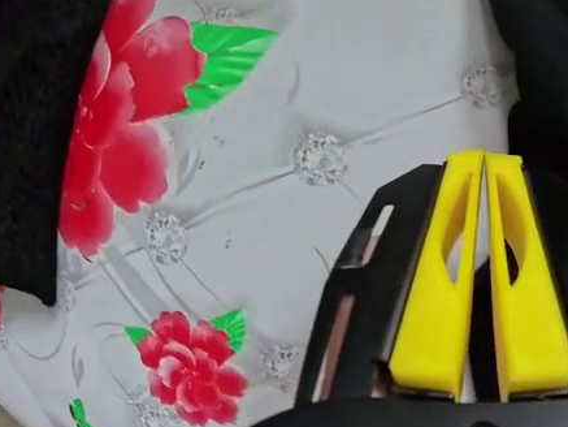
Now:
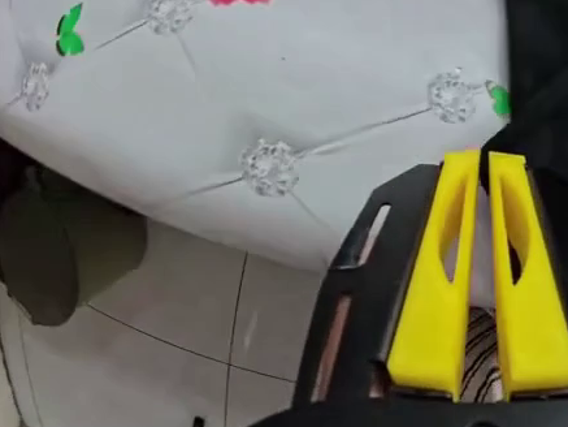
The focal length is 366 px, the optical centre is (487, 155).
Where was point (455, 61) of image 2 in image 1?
out of view
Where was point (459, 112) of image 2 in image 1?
out of view
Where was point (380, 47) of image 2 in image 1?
out of view
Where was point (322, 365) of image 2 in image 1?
on the gripper
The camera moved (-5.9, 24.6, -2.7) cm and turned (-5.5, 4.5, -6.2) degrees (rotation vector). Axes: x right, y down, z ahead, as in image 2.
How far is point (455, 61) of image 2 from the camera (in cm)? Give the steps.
Same point in image 1: out of view, so can't triangulate
Estimated depth ≈ 25.2 cm
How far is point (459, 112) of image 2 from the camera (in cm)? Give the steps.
Same point in image 1: out of view, so can't triangulate
Estimated depth ≈ 24.9 cm
